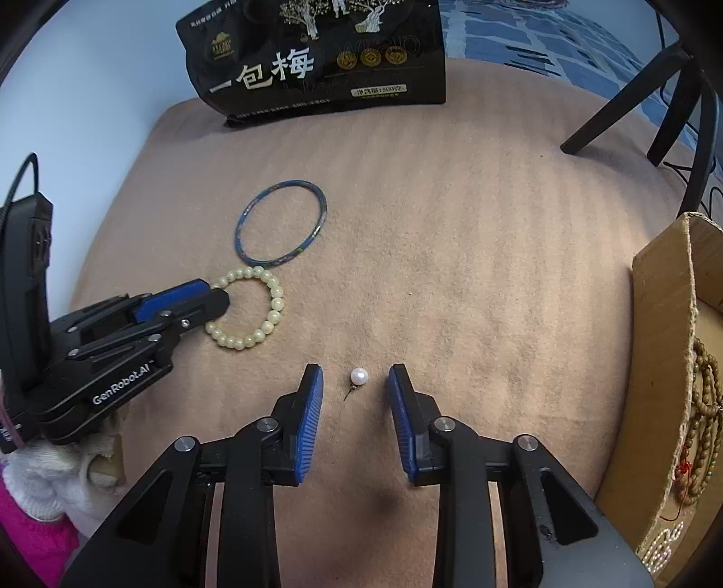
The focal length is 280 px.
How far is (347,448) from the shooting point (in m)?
0.125

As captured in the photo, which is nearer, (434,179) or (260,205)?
(434,179)

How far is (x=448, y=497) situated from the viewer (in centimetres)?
5.0

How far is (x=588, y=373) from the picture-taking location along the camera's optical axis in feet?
0.340

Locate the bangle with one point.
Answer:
[280, 224]

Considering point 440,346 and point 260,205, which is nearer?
point 440,346

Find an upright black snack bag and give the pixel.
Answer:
[316,59]

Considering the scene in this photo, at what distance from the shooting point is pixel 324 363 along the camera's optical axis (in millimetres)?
142

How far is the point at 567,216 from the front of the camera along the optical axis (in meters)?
0.133

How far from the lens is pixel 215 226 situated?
19.8 centimetres

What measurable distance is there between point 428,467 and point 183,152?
1.260 feet

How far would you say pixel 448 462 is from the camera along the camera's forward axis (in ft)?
0.204

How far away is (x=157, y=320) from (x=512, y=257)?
196mm

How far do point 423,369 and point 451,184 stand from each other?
11.4 centimetres

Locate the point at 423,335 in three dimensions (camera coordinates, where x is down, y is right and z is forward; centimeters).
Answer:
(1.7, 3.4, 13.4)

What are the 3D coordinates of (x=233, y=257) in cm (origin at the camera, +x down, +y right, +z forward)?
(-3.0, -8.6, 18.2)

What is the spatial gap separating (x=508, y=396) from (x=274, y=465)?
4.24 inches

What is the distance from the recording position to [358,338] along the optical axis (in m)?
0.142

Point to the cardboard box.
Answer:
(662, 344)

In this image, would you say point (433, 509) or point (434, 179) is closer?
point (433, 509)
